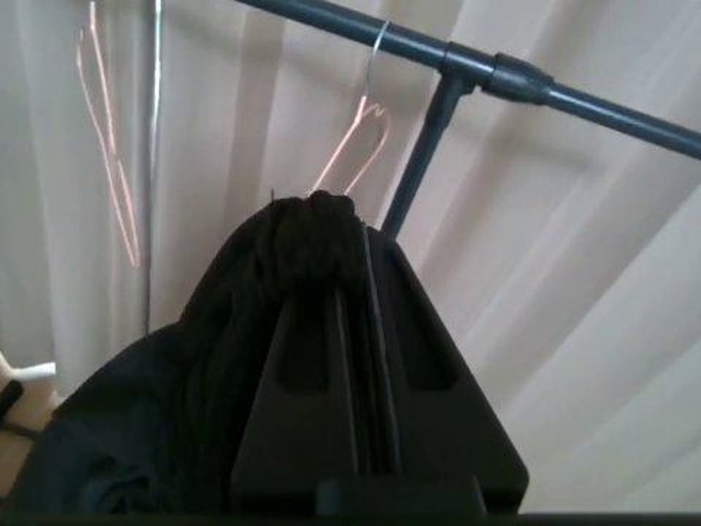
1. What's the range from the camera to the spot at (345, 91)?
0.688 m
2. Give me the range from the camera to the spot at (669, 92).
0.617 m
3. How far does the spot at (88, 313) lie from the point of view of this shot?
1.083 m
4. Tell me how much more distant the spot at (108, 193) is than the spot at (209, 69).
0.179 m
